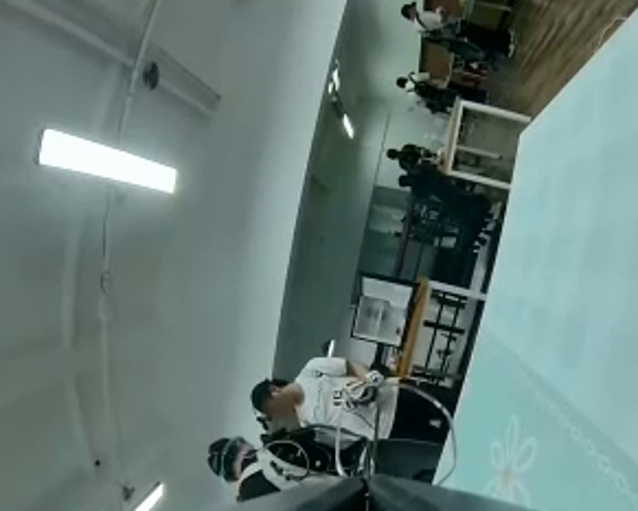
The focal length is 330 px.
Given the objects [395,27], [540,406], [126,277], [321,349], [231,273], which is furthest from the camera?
[321,349]

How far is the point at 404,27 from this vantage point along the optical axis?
4.742 meters

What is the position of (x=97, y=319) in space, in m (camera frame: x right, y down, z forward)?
(-2.152, 0.532, 2.919)

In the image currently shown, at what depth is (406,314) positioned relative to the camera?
97.91 inches

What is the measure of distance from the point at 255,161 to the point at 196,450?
12.152ft

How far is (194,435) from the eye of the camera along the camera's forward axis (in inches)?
151.86

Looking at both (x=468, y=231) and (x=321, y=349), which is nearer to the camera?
(x=468, y=231)

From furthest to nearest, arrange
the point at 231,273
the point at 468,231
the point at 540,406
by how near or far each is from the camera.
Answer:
the point at 231,273 > the point at 468,231 > the point at 540,406

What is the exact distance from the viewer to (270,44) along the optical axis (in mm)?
3572

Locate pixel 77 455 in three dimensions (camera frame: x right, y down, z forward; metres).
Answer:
(-2.475, 1.824, 2.577)

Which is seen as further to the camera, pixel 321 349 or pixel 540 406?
pixel 321 349

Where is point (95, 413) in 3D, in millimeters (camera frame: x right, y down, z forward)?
(-2340, 1488, 2855)

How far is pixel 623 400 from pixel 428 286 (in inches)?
83.71

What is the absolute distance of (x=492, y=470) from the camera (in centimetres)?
36.0

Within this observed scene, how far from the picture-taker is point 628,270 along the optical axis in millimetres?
215

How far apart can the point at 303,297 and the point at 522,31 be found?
17.219 feet

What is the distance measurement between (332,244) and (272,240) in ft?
8.437

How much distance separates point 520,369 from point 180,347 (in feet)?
13.391

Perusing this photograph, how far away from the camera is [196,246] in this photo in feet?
12.350

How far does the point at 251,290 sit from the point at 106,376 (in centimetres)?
174.6

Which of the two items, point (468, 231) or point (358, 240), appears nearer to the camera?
point (468, 231)

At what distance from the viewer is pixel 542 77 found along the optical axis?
230.8 cm

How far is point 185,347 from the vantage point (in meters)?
3.819
